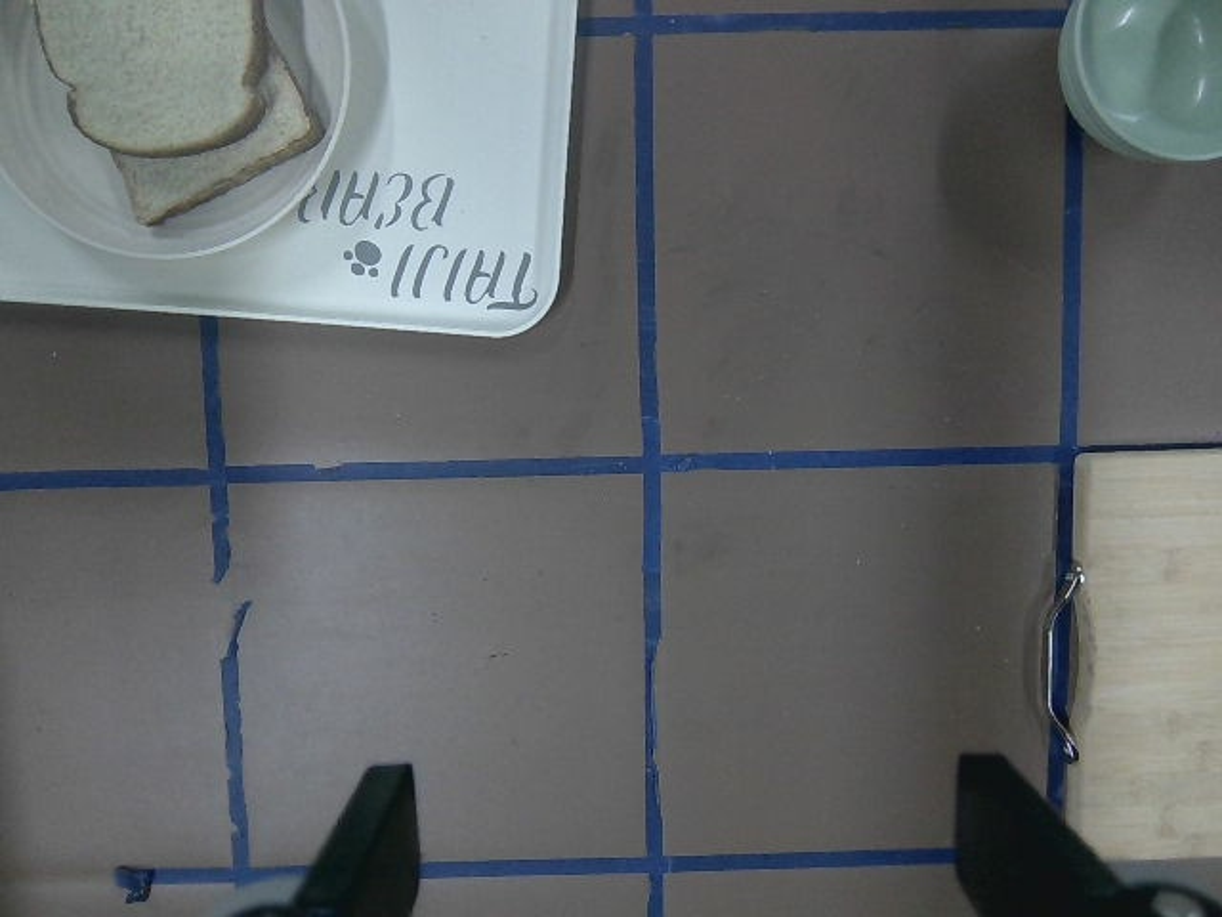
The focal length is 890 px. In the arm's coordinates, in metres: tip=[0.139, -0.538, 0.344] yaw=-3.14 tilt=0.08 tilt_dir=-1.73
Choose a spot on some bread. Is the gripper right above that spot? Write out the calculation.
Bread: pixel (134, 62)
Going straight down, the gripper lands at: (631, 539)
Gap right in the image ≈ -0.241 m
Gap up in the image ≈ 0.248 m
Image right, in the arm's axes = (cos(yaw), sin(yaw)) = (cos(-3.14), sin(-3.14)) = (-1.000, -0.002)
Image up, in the arm's axes = (-sin(yaw), cos(yaw)) = (0.002, -1.000)
Move = gap right * image right + gap up * image up = -0.241 * (-1.000, -0.002) + 0.248 * (0.002, -1.000) = (0.241, -0.248) m
Goal = tip + move = (0.139, -0.538) + (0.241, -0.248) = (0.380, -0.786) m
Length of the move = sqrt(0.241^2 + (-0.248)^2) = 0.346 m
Lined up (within 0.02 m)? 0.346 >= 0.02, so no
